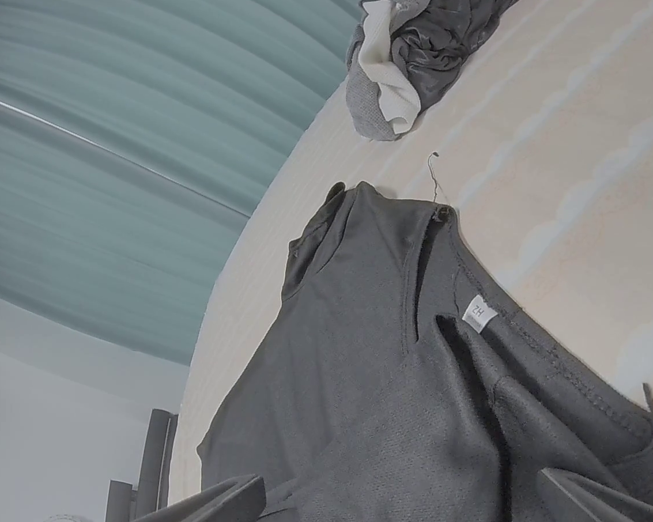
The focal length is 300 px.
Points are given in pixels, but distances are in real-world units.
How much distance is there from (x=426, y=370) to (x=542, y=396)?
5.8cm

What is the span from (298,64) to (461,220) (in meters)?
1.533

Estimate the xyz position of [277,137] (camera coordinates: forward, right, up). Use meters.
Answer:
(1.572, -0.265, 0.639)

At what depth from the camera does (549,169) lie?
0.464 ft

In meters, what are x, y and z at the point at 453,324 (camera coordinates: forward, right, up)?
(0.137, 0.063, -0.030)

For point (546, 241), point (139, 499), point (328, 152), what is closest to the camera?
point (546, 241)

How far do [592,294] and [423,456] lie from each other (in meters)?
0.103

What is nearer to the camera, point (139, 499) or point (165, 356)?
point (139, 499)

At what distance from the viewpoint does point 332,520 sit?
12.9 centimetres

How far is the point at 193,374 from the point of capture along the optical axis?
1107mm

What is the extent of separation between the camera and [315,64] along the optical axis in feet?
4.560

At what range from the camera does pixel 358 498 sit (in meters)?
0.125

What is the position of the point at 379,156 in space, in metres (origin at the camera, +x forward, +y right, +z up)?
(0.376, 0.063, 0.134)

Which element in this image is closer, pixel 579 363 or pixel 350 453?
pixel 579 363

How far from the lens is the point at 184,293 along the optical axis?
2.093 metres

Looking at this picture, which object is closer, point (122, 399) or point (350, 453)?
point (350, 453)

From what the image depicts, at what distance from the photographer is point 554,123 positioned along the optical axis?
0.152 metres

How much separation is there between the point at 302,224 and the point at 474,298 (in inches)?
16.48

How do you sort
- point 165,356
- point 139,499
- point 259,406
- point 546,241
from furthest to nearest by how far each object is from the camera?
point 165,356, point 139,499, point 259,406, point 546,241

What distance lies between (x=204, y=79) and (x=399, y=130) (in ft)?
4.773

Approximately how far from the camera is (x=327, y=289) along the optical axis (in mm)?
310

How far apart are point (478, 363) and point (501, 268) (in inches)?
2.22

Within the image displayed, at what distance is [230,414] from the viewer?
43.8 centimetres
